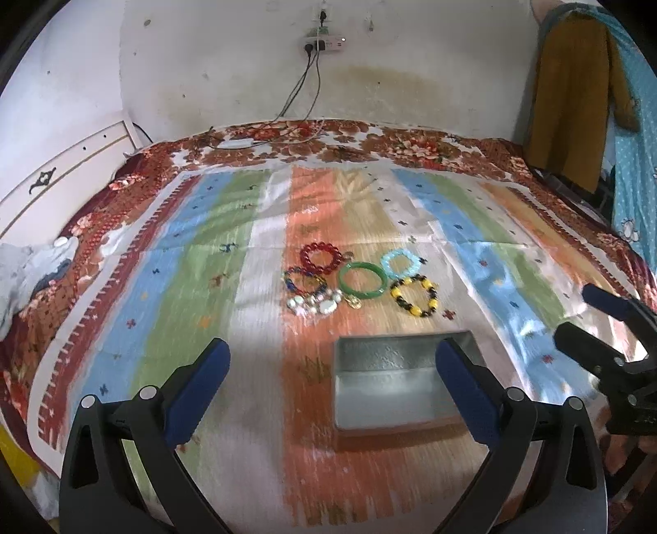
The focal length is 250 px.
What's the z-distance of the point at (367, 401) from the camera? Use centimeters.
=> 23.2 cm.
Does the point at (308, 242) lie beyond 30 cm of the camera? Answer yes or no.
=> Yes.
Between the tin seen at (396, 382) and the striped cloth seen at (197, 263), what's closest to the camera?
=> The tin.
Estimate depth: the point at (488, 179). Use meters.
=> 0.826 m.
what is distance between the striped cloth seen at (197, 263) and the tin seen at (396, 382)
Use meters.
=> 0.353 m.
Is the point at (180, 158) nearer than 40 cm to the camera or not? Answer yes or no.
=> No.
